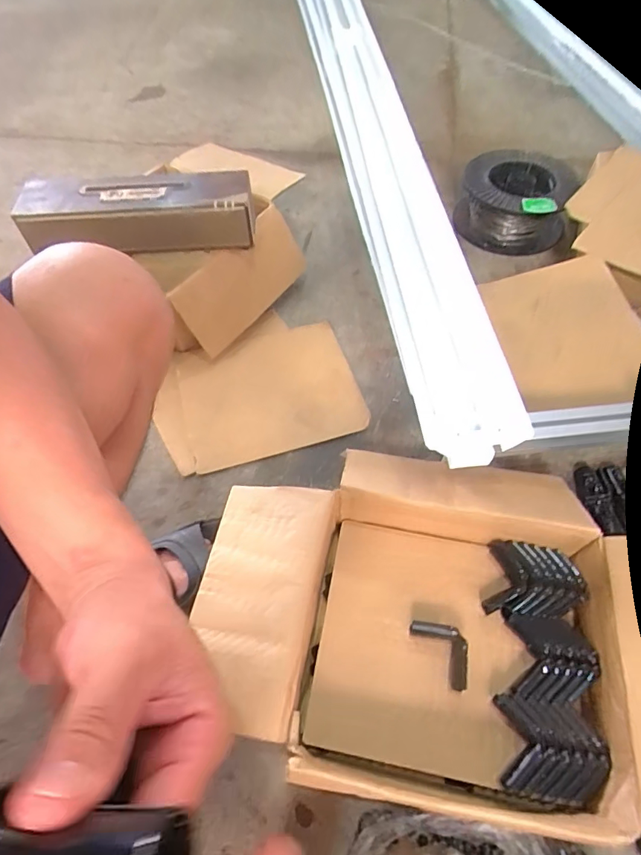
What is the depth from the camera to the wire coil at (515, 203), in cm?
111.8
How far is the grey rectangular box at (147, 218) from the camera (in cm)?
82.6
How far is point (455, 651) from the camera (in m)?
0.55
